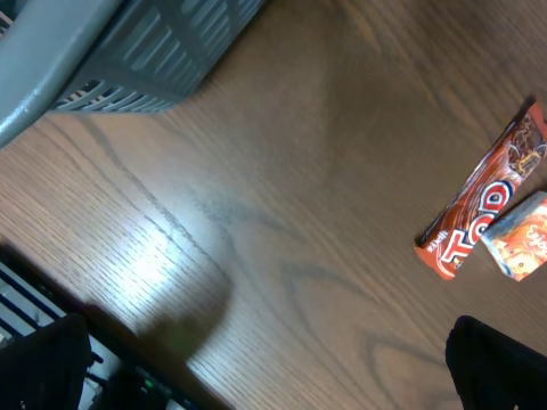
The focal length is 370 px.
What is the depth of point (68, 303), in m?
0.376
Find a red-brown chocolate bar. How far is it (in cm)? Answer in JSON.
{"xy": [527, 141], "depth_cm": 33.6}
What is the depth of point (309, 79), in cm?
35.0
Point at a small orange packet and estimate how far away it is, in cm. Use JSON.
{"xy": [536, 229], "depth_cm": 33.3}
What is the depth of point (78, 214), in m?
0.367
